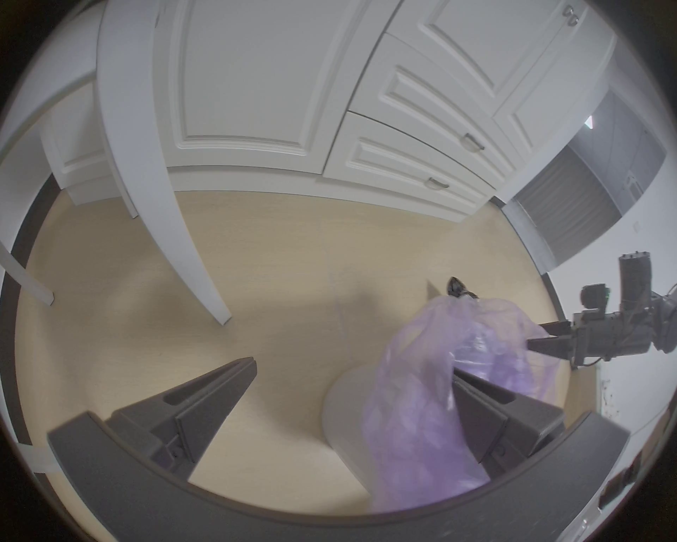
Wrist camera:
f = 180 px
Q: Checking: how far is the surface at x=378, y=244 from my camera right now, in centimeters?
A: 52.5cm
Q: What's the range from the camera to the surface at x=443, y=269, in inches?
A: 23.3in
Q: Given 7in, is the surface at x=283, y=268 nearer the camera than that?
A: nope
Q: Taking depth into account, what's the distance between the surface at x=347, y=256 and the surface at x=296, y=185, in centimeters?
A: 24.8cm
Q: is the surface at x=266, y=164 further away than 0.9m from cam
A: nope
